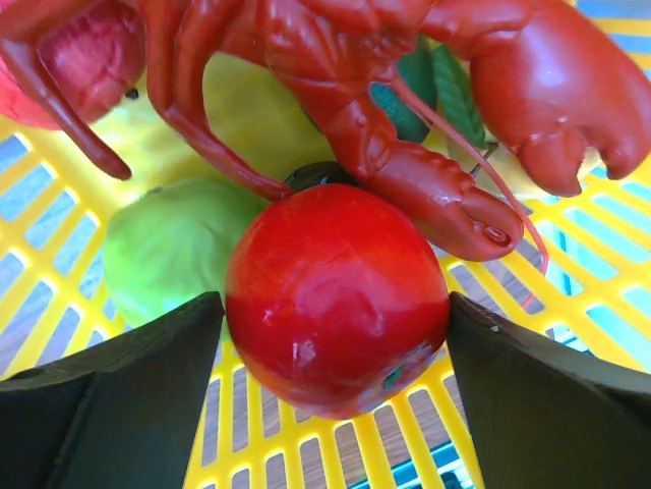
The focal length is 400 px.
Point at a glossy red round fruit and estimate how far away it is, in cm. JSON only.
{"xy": [336, 265], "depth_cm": 11.2}
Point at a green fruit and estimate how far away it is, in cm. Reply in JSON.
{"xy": [163, 245], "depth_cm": 15.4}
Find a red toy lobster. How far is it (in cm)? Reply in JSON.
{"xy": [336, 61], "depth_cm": 11.2}
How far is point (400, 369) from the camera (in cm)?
12.1
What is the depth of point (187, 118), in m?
0.127
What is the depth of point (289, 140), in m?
0.203
